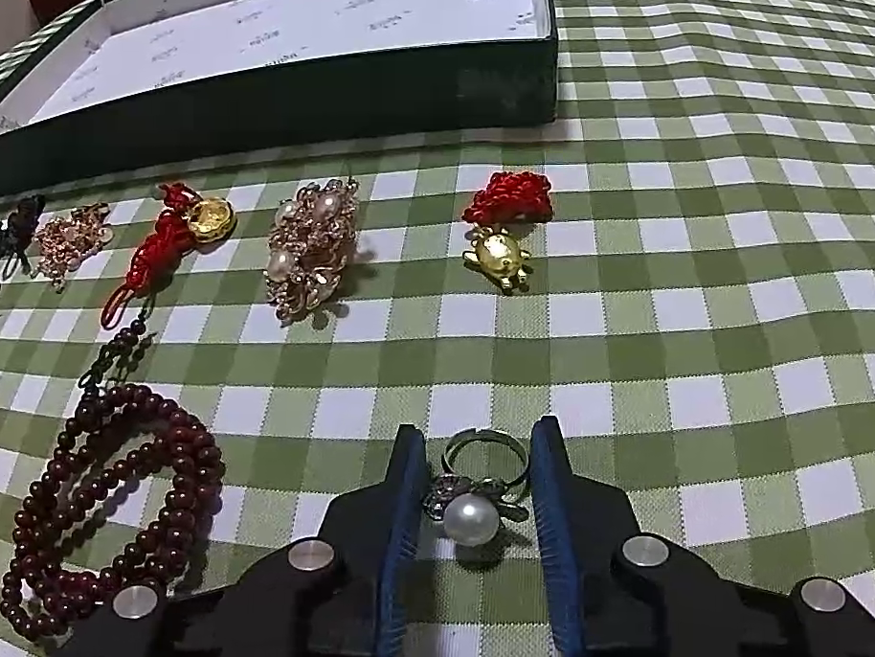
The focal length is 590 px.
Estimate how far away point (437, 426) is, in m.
0.135
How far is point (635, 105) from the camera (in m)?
0.216
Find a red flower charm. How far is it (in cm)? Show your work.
Location: (510, 197)
Opposite edges: (472, 201), (549, 193)
Size in pixels = sqrt((549 - 472)^2 + (201 - 193)^2) = 77 px
Real size ≈ 2.3 cm
Depth = focal length * real size / size in pixels = 590 * 2.3 / 77 = 17.6 cm
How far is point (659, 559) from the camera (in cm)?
7.5
